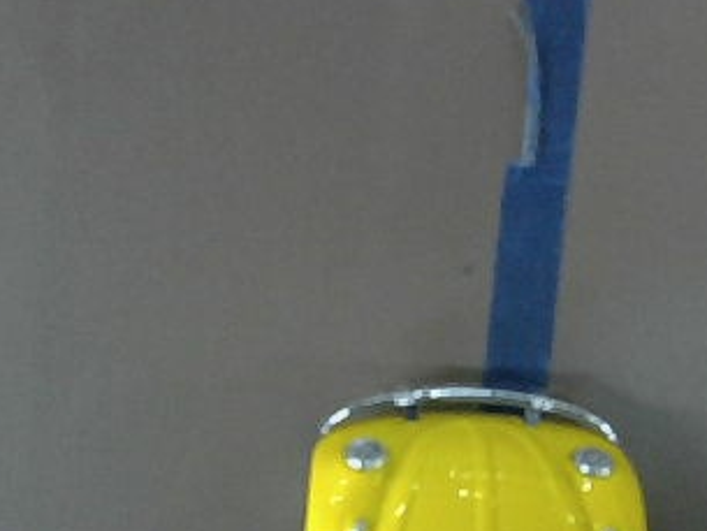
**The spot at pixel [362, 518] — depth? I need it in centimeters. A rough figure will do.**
14 centimeters

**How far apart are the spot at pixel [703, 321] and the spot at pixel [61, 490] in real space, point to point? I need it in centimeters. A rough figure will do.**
10 centimeters

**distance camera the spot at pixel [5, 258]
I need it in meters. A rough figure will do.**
0.16 meters

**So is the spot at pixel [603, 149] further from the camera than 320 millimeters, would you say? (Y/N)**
N

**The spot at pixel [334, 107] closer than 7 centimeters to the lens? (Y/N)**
N

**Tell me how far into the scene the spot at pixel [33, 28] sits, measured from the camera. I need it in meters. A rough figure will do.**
0.16 meters

